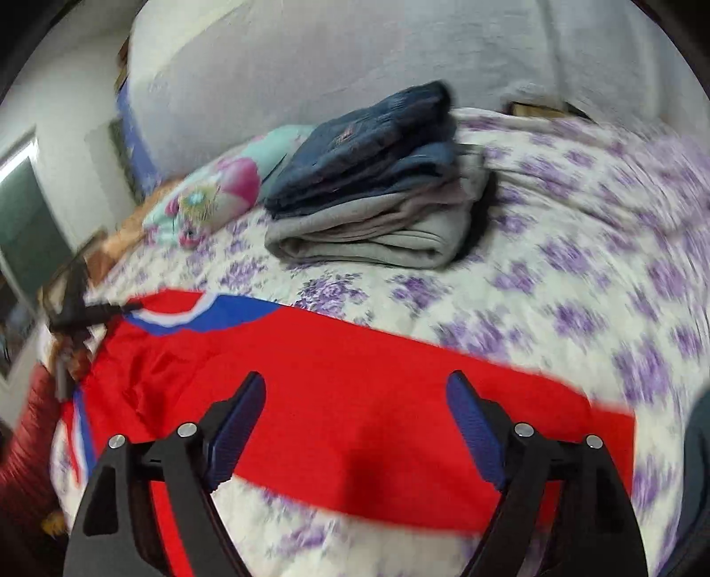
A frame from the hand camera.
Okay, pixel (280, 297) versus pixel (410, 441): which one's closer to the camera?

Pixel (410, 441).

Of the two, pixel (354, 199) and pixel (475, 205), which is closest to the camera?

Pixel (354, 199).

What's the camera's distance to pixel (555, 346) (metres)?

0.173 m.

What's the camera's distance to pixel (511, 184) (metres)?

0.336 m.

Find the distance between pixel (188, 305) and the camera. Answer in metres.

0.324 m.

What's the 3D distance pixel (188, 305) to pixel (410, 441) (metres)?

0.325 m.

